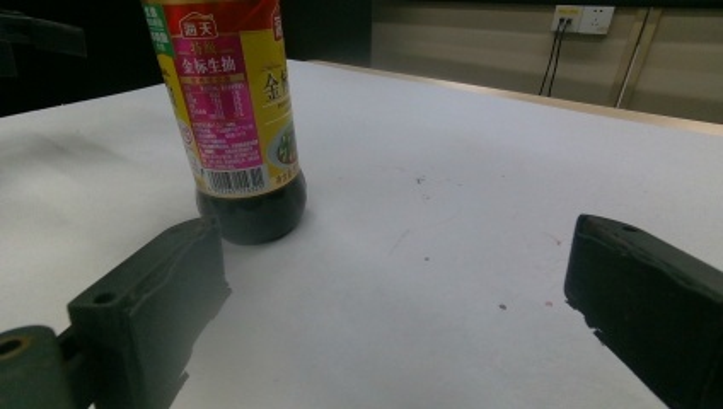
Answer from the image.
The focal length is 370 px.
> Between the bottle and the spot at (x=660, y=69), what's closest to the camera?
the bottle
